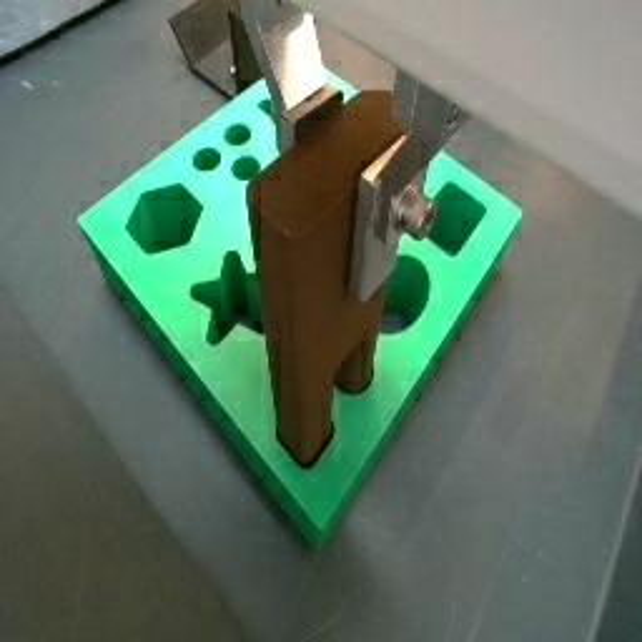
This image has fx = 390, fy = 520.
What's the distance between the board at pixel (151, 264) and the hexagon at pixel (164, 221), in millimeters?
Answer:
around 58 mm
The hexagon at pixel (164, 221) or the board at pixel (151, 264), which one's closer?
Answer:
the board
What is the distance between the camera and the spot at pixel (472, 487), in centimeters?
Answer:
around 25.2 cm
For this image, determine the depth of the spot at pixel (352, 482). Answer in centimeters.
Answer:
around 20.4 cm
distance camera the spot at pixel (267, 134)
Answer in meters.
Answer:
around 0.314 m
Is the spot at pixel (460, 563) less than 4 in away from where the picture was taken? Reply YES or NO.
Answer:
NO
